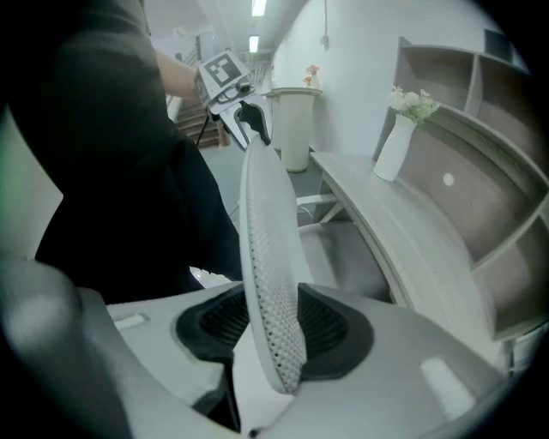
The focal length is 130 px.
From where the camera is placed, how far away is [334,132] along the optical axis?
1.023m

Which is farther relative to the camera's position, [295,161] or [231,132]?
[295,161]

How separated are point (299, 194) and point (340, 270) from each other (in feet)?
2.261

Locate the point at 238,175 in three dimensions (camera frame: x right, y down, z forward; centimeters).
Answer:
(-40.0, -46.8, 130.4)

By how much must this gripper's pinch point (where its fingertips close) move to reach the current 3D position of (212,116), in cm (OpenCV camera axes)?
(-11.9, -25.9, 9.5)

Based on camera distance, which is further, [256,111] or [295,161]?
[295,161]

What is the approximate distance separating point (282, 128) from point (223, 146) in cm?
147.0

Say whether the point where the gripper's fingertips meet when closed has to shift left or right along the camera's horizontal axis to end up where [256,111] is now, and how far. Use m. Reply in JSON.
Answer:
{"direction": "left", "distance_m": 0.034}

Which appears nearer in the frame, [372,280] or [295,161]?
[372,280]

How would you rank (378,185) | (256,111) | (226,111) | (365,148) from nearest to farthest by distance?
(226,111), (256,111), (378,185), (365,148)

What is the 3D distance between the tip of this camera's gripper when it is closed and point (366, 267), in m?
0.599

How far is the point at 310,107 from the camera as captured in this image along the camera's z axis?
0.865m

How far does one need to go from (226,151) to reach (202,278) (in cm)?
185.3

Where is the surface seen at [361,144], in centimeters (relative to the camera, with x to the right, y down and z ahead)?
(60.5, -52.8, 73.5)

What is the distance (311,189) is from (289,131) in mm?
569

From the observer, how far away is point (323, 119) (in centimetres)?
112.8

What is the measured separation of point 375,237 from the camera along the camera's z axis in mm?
247

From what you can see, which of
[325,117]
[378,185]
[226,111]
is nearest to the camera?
[226,111]

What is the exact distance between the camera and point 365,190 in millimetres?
351

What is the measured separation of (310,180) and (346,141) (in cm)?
46.1

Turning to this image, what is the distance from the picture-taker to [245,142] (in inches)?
9.29

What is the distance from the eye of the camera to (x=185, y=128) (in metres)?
2.185

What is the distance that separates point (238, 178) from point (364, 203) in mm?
1191

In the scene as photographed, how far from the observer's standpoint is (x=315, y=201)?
617 millimetres

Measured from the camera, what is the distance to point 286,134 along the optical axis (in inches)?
41.81

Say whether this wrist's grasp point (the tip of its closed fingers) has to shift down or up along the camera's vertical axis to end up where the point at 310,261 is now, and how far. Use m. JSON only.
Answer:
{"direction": "down", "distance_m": 0.133}

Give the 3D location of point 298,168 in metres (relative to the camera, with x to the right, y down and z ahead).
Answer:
(0.239, -0.522, 1.260)
